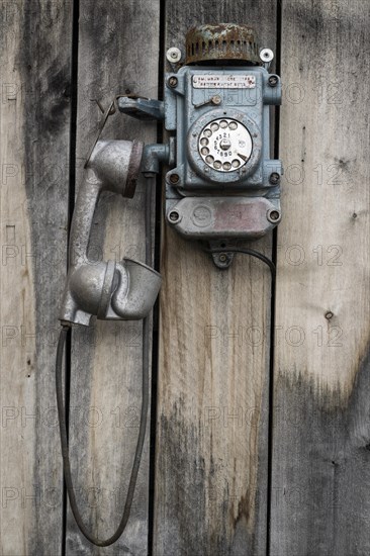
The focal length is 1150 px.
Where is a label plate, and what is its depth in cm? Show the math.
Pixel: (223, 81)
Edge pixels: (193, 81), (255, 81)
Size in pixels = 255 - 193 = 62 px
Physical size ~ 8.0 cm
Depth = focal length * physical size / size in pixels = 1150 * 8.0 / 62 = 148.4 cm
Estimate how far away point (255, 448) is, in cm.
159.2
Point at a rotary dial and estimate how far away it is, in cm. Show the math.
Pixel: (224, 145)
Edge pixels: (204, 126), (246, 163)
Size in pixels = sqrt((246 - 204)**2 + (163 - 126)**2) = 56 px
Physical size ~ 7.1 cm
Depth = focal length * physical size / size in pixels = 1150 * 7.1 / 56 = 145.8 cm
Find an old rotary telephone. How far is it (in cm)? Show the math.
Pixel: (193, 189)
Edge pixels: (76, 521), (250, 27)
Size in pixels = sqrt((250 - 76)**2 + (521 - 27)**2) = 524 px
Physical size ~ 68.5 cm
Depth = focal length * physical size / size in pixels = 1150 * 68.5 / 524 = 150.3 cm
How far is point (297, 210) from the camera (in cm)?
158.9
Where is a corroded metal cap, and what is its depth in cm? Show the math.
Pixel: (221, 43)
Edge pixels: (186, 43), (257, 44)
Size in pixels = sqrt((257 - 186)**2 + (44 - 43)**2) = 71 px
Physical size ~ 9.2 cm
Depth = focal length * physical size / size in pixels = 1150 * 9.2 / 71 = 149.0 cm
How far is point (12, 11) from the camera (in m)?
1.594
